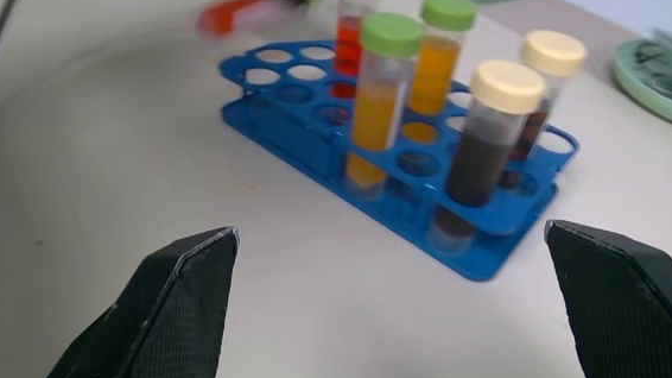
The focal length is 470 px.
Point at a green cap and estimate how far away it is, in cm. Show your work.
Location: (388, 33)
Opposite edges: (361, 35), (423, 35)
Size in the image = 423 − 361 = 62 px
True size ≈ 3.4 cm
Depth = focal length × true size ÷ size in the image = 470 × 3.4 ÷ 62 = 25.8 cm
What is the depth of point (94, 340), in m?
0.061
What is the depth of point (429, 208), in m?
0.286
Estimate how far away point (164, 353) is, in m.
0.065
